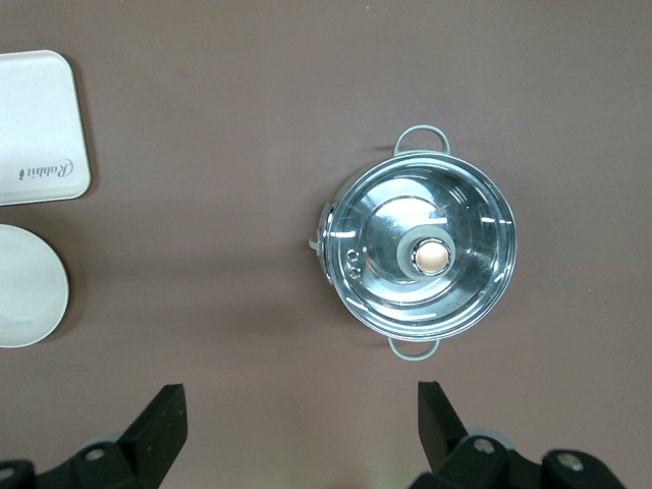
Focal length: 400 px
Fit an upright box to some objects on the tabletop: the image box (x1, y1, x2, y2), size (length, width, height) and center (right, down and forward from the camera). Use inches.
silver pot with glass lid: [310, 125, 517, 361], [11.6, 9.6, 7.1], [5.3, 0.8, 21.1] in

